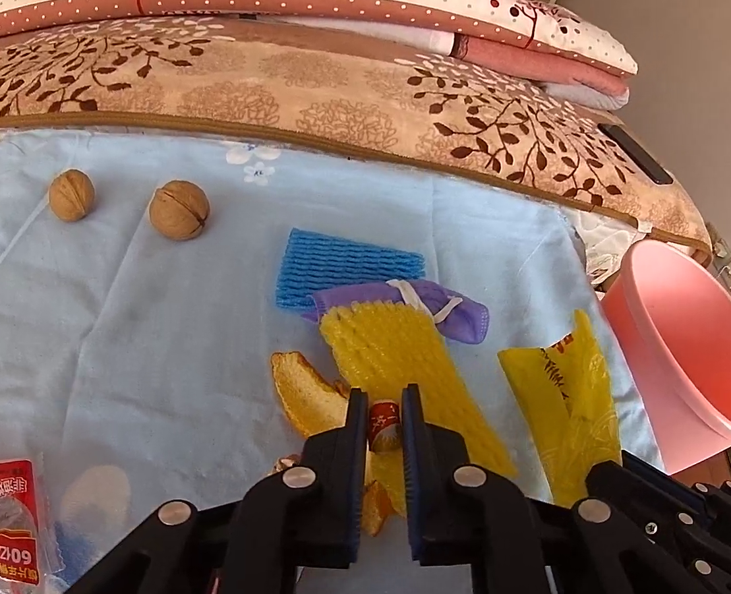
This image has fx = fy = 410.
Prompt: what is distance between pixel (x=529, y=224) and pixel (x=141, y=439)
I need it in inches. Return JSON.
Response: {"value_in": 12.6}

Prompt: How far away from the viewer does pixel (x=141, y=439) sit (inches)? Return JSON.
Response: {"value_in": 6.0}

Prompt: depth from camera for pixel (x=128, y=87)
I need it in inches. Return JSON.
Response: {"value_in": 13.1}

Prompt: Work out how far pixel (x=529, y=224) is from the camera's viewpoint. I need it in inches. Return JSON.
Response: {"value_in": 12.7}

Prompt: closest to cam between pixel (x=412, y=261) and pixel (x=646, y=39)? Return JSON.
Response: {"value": "pixel (x=412, y=261)"}

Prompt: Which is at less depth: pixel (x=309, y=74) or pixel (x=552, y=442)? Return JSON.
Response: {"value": "pixel (x=552, y=442)"}

